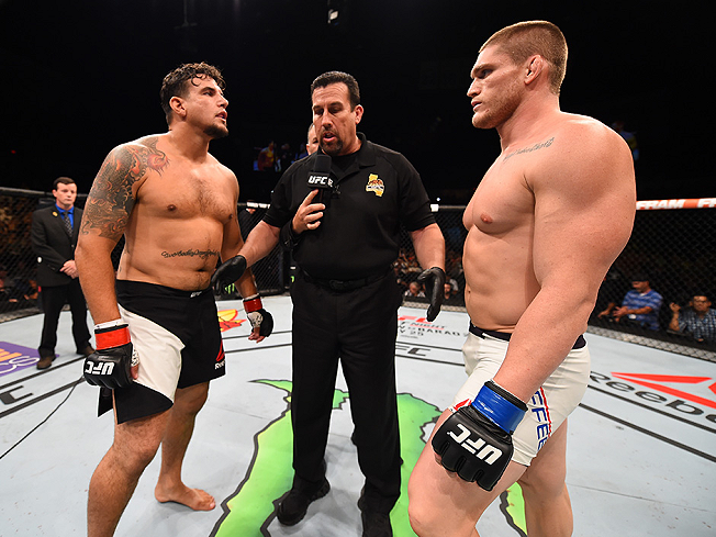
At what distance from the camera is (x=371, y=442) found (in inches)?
59.6

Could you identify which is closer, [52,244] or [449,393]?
[449,393]

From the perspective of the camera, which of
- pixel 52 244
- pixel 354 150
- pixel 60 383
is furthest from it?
pixel 52 244

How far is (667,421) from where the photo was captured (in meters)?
2.38

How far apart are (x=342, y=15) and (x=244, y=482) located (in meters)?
7.67

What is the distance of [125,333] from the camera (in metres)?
1.17

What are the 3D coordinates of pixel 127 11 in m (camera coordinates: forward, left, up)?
(7.19, 4.91, 5.48)

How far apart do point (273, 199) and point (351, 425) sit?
1.53 metres

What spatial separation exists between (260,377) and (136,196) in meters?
1.96

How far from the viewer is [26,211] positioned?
6287mm

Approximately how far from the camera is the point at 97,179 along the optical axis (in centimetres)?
120

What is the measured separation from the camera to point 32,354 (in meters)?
3.16

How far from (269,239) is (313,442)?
1004 mm

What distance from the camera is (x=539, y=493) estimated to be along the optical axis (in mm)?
1091

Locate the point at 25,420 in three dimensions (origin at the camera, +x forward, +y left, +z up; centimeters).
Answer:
(212, 210, -96)

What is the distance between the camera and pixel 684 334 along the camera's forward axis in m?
4.19

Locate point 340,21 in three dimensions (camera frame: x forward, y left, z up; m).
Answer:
(6.64, 0.34, 4.79)

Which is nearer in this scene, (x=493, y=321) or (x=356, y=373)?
(x=493, y=321)

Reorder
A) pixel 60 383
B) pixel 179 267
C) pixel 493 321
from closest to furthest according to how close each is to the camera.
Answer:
pixel 493 321, pixel 179 267, pixel 60 383

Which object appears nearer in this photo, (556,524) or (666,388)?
(556,524)

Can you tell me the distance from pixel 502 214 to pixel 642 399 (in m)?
2.76

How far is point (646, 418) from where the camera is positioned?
7.87 ft

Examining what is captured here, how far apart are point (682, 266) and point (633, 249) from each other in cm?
90
